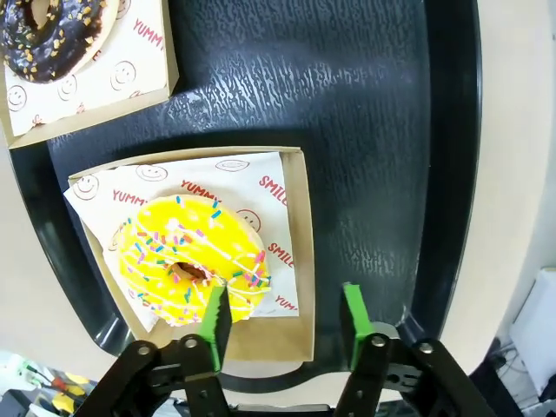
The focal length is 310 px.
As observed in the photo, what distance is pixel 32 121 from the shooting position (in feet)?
0.499

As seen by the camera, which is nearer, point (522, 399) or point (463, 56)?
point (463, 56)

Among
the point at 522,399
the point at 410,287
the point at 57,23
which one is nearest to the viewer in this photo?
the point at 57,23

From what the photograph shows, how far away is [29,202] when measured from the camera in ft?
0.576

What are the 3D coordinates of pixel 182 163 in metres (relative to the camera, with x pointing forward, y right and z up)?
(0.153, -0.049, 0.026)

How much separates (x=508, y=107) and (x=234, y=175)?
0.557 feet

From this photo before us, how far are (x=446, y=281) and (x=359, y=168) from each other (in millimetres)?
93

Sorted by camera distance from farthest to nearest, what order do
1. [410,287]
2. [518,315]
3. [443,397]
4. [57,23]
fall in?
[518,315] → [410,287] → [57,23] → [443,397]

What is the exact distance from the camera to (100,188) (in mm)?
155

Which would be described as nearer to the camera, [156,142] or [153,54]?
[153,54]

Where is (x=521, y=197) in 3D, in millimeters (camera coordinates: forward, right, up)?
(174, 170, 13)

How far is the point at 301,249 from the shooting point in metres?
0.180

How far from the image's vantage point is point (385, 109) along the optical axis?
0.513ft

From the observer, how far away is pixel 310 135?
0.546ft

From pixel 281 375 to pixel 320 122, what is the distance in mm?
189

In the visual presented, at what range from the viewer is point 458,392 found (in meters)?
0.072

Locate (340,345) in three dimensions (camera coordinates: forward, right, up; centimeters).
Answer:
(23.1, 4.8, -10.1)

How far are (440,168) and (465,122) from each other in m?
0.033

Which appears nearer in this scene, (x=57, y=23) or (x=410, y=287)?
(x=57, y=23)

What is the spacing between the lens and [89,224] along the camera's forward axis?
0.535ft

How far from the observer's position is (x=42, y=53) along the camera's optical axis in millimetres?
118

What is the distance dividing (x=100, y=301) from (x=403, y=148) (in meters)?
0.259

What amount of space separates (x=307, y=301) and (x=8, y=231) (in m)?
0.288
